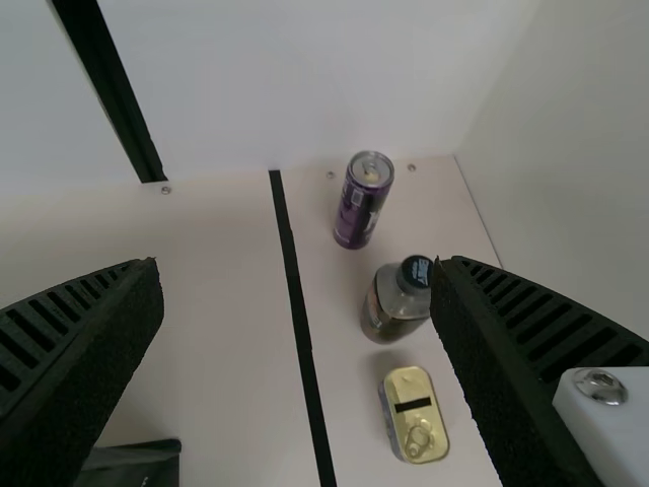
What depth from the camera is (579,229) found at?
1.465ft

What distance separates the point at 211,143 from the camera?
0.566 meters

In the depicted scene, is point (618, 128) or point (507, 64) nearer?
point (618, 128)

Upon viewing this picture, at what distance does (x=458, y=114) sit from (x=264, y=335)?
436mm

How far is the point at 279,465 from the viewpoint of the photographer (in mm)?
443

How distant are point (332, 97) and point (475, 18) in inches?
7.70

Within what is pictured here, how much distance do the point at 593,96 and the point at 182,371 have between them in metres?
0.551

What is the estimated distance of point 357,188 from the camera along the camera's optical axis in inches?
18.21

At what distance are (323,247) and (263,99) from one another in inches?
8.57

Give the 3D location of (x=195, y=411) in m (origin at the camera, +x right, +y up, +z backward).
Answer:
(-0.152, -0.196, -0.461)

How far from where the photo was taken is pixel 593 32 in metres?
0.399

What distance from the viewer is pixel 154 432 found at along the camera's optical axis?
446mm

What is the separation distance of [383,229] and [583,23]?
0.339 metres

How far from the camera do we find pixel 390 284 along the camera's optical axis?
0.420 m

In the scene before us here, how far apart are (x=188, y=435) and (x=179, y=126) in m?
0.384

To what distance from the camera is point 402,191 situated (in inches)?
25.46

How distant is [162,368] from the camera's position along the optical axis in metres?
0.481

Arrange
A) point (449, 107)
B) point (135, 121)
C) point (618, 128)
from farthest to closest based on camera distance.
point (449, 107)
point (135, 121)
point (618, 128)

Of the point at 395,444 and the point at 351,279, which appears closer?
the point at 395,444

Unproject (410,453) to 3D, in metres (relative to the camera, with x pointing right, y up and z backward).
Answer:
(0.090, -0.223, -0.420)

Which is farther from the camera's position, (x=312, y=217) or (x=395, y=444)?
(x=312, y=217)

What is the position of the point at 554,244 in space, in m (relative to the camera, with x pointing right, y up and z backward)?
(0.282, -0.001, -0.487)

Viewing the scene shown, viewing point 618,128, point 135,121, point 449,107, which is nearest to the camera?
point 618,128
